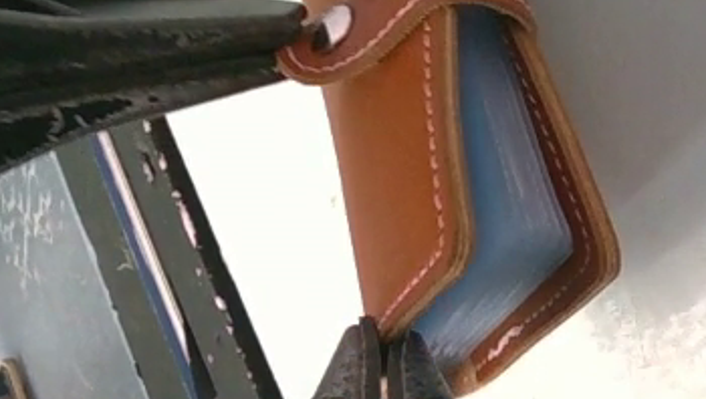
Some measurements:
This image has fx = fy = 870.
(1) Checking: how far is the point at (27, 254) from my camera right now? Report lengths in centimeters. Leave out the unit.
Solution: 58.4
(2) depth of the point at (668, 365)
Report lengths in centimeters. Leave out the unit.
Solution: 16.8
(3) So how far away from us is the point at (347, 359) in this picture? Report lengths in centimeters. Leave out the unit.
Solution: 12.6
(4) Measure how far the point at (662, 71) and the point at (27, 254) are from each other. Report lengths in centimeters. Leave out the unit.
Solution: 51.0
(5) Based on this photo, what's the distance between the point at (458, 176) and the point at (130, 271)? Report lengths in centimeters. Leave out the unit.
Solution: 32.1
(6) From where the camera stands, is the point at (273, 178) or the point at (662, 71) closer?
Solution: point at (662, 71)
